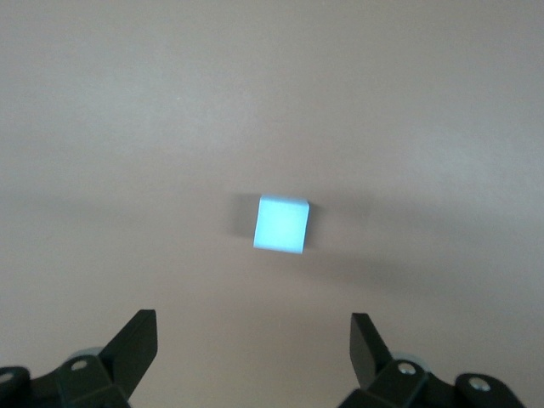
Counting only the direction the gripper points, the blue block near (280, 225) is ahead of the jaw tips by 23.8 centimetres.
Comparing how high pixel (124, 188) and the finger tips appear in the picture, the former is higher.
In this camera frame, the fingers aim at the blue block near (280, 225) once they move up.
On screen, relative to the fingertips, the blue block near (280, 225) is higher.
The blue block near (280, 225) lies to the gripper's right.
